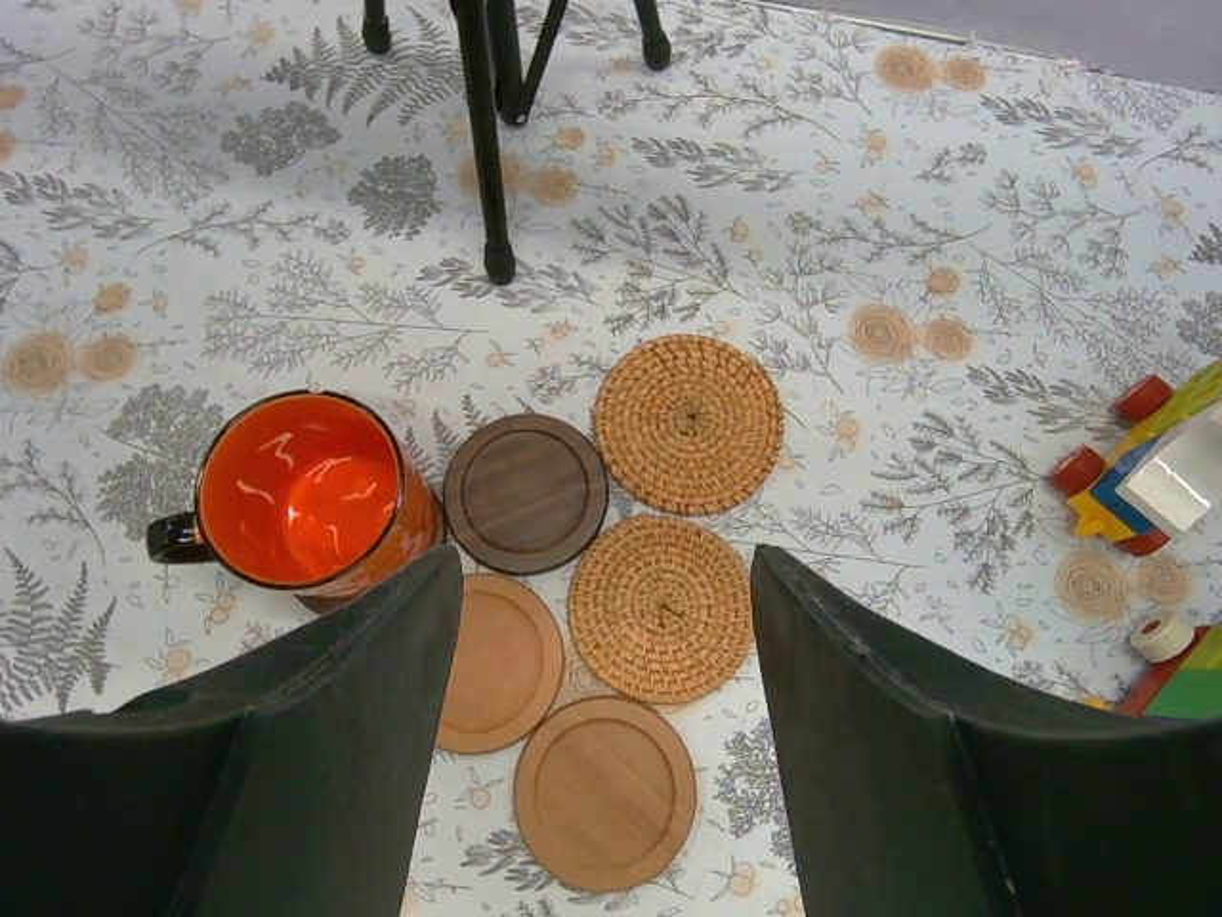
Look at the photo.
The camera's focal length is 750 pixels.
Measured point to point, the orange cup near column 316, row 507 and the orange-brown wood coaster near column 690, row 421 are 20.6 cm apart.
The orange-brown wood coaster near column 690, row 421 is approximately 10.5 cm in width.
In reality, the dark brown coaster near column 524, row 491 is 8.8 cm wide.
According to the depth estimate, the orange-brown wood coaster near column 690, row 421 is 42.4 cm from the camera.
